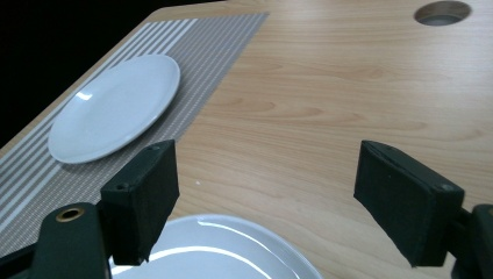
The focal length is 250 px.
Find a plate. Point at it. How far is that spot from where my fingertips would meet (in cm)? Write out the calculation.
Where the fingertips would meet: pixel (266, 154), depth ≈ 11.2 cm
Plate: pixel (115, 107), depth ≈ 36.6 cm
Forward = object depth - fingertip depth = 36.6 - 11.2 = 25.4 cm
Right of the fingertips ≈ -19.8 cm
Down from the fingertips ≈ -5.3 cm
Total distance = √(forward² + right² + down²) = √(25.4² + (-19.8)² + (-5.3)²) = 32.6 cm
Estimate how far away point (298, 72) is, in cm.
28.8
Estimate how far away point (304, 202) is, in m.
0.193
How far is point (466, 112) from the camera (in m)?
0.195
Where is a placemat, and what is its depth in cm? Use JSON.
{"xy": [45, 184], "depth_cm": 31.0}
